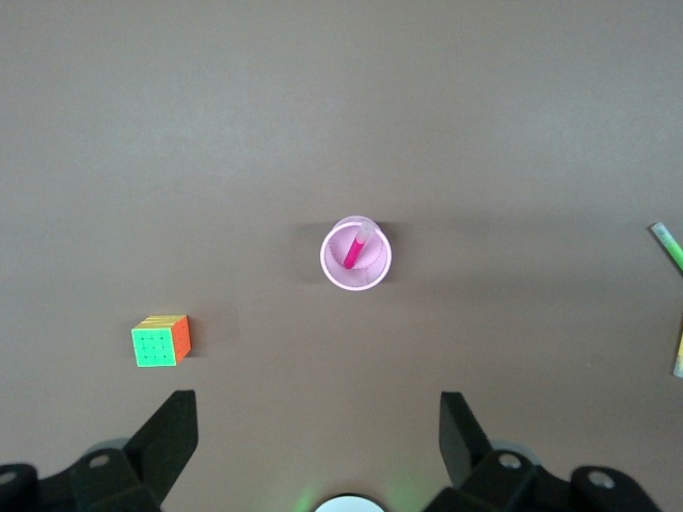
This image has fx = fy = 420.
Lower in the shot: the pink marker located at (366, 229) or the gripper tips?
The gripper tips are lower in the shot.
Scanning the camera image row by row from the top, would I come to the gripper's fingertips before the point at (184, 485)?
Yes.
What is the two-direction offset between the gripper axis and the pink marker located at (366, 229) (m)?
It's 0.037 metres to the right and 0.069 metres up.
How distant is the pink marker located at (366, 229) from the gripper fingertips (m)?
About 0.365 metres straight-line.
